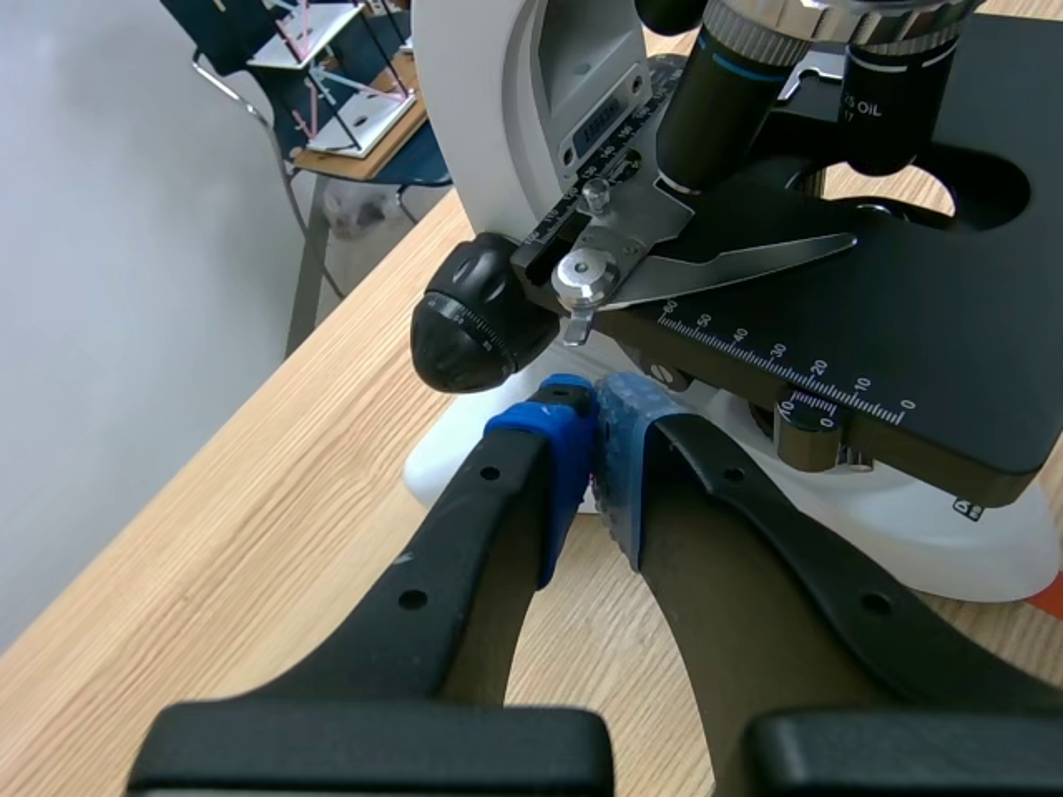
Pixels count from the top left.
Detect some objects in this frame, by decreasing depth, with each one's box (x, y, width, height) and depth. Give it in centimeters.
- dark blue chair: [161, 0, 291, 234], 109.4 cm
- white and black microscope: [405, 0, 658, 601], 16.2 cm

